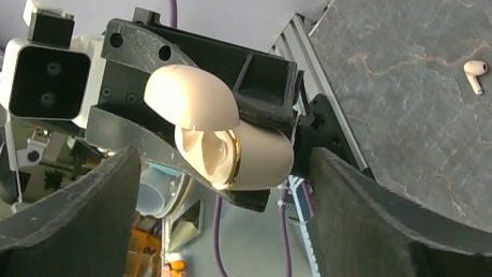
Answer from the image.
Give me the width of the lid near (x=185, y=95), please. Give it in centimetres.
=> Close to 2.2 cm.
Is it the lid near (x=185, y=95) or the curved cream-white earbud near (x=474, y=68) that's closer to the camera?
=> The lid is the nearer one.
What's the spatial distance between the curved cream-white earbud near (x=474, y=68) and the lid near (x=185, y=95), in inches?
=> Approximately 13.4 in.
